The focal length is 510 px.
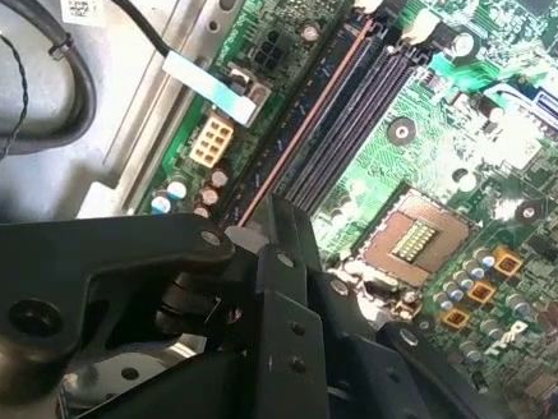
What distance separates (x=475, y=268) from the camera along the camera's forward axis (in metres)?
0.239

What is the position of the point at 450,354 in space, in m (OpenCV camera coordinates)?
(0.092, 0.078, 0.271)

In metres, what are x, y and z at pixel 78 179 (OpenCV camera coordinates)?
(-0.092, -0.014, 0.229)

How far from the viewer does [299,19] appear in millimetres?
191

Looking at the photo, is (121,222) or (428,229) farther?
(428,229)

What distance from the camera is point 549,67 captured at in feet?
0.676

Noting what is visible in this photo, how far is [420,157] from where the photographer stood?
0.721 ft

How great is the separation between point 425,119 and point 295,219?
0.306 feet

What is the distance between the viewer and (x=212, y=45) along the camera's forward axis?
20.1cm

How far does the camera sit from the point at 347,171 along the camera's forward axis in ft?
0.723

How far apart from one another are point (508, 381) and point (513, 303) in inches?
2.30

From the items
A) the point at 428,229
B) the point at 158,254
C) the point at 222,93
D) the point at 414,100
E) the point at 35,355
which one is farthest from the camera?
the point at 428,229

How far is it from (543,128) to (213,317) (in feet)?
0.575

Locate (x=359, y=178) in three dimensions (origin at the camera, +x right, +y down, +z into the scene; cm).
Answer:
(3.5, -1.3, 22.2)

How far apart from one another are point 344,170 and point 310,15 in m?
0.062

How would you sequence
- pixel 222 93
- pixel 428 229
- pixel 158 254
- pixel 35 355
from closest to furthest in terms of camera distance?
1. pixel 35 355
2. pixel 158 254
3. pixel 222 93
4. pixel 428 229

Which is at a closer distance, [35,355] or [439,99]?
[35,355]

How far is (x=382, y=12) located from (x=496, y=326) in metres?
0.172

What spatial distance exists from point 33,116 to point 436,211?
18.2 cm

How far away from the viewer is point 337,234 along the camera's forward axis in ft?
0.767

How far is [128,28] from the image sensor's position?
0.202 m

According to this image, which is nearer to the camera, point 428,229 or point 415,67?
point 415,67

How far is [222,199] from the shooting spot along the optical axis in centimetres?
21.2
